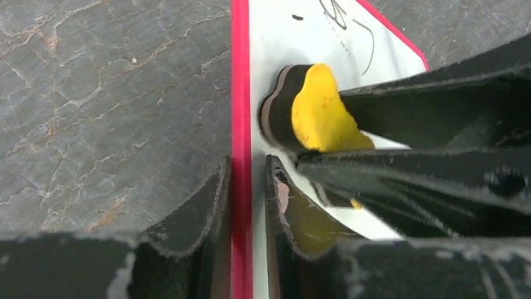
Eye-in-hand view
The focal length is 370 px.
Query: By how much, and which way, is the whiteboard near <305, 20> off to the side of the gripper? Reply in plain English.
Result: Measured sideways from the fingers, the position of the whiteboard near <305, 20> is 2.8 cm to the right.
Query: 17 cm forward along the gripper axis — would that still leave it short of the whiteboard near <305, 20>? Write 1 for yes and 0 for no.
Result: 0
